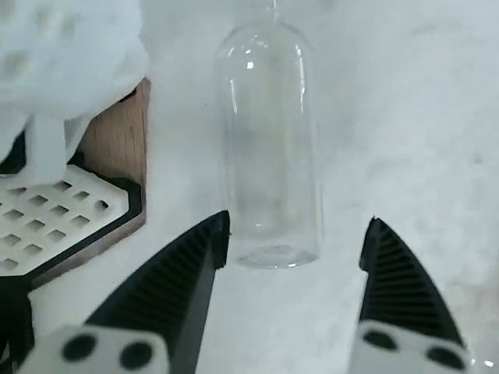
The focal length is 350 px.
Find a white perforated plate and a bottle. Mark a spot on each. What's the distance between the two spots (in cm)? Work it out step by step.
White perforated plate: at (44, 218), depth: about 15.4 cm
Bottle: at (270, 185), depth: about 17.2 cm
Gap in the image plane: about 10.1 cm
Depth gap = 17.2 - 15.4 = 1.8 cm
Straight-line distance = sqrt(gap in the image plane^2 + depth gap^2) = sqrt(10.1^2 + 1.8^2) = 10.3 cm
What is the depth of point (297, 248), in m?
0.176
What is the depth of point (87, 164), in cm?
16.2
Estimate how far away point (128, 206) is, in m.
0.162
